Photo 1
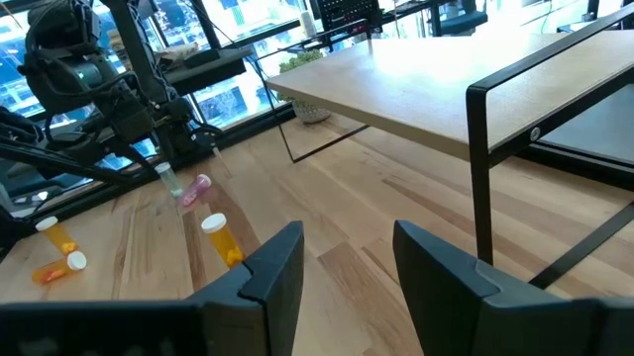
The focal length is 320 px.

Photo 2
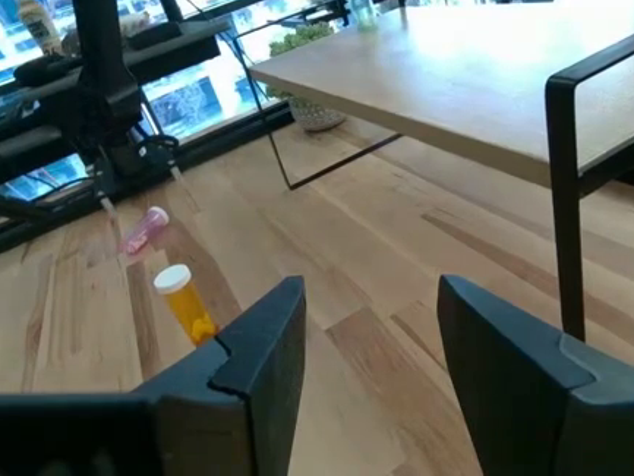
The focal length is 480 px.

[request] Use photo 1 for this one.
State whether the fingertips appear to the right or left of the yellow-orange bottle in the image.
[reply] right
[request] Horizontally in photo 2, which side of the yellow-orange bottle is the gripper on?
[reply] right
